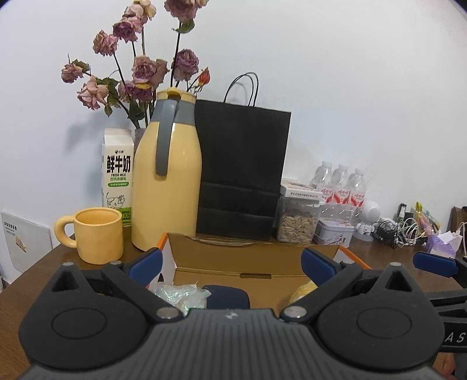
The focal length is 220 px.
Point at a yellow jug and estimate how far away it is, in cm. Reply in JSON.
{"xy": [167, 157], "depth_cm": 33.5}
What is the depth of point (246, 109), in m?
0.490
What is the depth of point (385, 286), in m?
0.066
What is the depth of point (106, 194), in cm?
44.2
